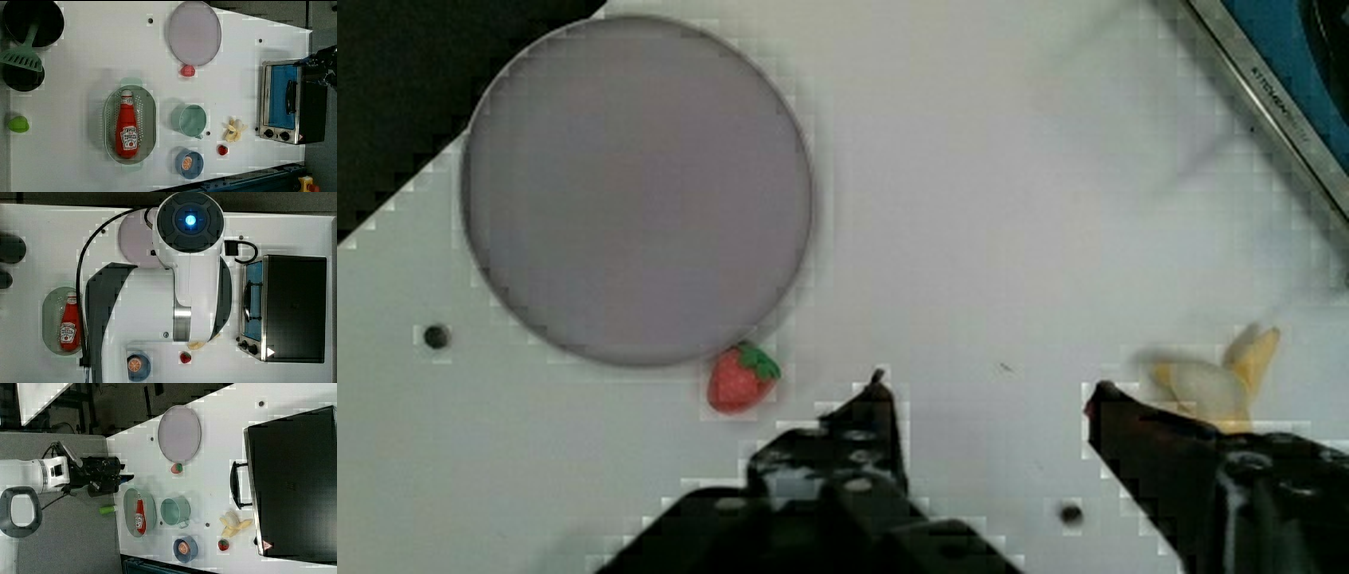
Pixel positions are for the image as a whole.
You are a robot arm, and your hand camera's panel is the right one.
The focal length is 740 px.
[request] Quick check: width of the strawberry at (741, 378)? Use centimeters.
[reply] 5.3
